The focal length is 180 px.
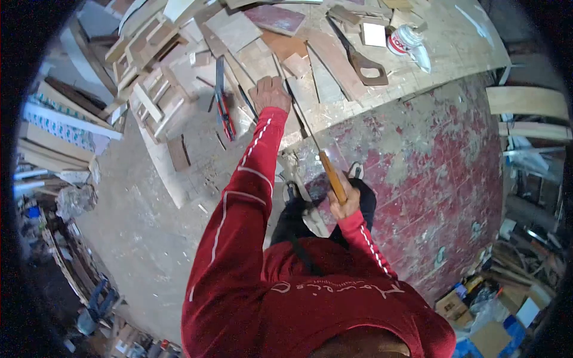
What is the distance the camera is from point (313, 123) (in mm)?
499

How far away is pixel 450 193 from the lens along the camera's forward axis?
1248 millimetres

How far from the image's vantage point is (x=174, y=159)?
50.2 centimetres

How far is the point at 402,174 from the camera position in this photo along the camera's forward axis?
117.9 cm

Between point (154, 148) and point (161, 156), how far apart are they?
0.04 meters

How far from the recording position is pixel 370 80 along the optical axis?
17.93 inches

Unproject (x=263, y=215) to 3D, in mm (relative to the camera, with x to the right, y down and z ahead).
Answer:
(-55, 50, 299)

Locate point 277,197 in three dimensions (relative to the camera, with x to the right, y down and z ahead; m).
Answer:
(-0.133, 0.089, 1.304)

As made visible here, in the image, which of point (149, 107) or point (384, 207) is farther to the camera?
point (384, 207)

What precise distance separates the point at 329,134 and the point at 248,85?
0.75 metres

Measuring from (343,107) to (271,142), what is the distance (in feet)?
0.81

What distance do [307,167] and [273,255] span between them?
0.71 meters

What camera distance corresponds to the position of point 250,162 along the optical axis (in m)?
0.34

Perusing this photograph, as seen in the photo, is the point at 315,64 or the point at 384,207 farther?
the point at 384,207

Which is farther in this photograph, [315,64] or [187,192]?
[187,192]

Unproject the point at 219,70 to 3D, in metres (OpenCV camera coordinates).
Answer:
(-0.228, -0.339, 0.432)

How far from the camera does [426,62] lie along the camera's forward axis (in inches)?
16.09

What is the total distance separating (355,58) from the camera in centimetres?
42.4

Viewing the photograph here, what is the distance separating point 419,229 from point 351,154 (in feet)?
3.10

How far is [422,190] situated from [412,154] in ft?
1.05

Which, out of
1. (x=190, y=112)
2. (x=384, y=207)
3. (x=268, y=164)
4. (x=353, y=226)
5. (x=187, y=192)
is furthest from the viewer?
(x=384, y=207)

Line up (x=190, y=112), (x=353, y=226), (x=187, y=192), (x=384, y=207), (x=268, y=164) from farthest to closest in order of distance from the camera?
(x=384, y=207), (x=187, y=192), (x=190, y=112), (x=353, y=226), (x=268, y=164)

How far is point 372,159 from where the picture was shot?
1.14 meters
